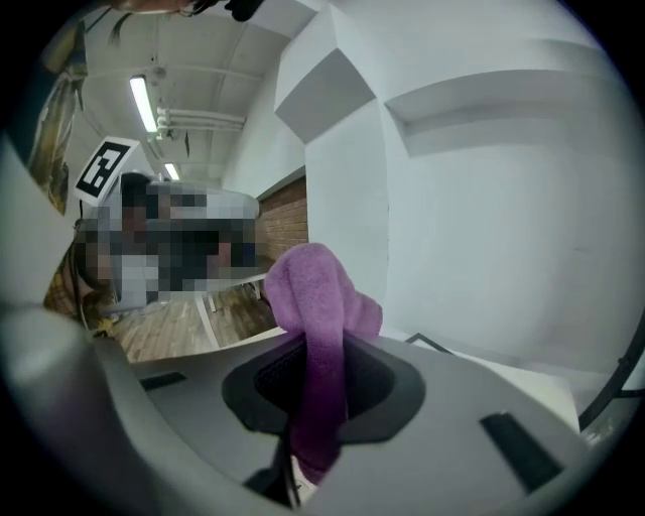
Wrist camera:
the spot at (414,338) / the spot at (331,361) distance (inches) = 15.5
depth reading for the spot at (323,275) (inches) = 3.8
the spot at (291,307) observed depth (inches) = 4.0
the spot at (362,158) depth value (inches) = 16.7
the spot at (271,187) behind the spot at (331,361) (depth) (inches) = 42.8
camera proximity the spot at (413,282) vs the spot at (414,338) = spot at (414,338)
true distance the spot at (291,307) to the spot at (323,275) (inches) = 1.3
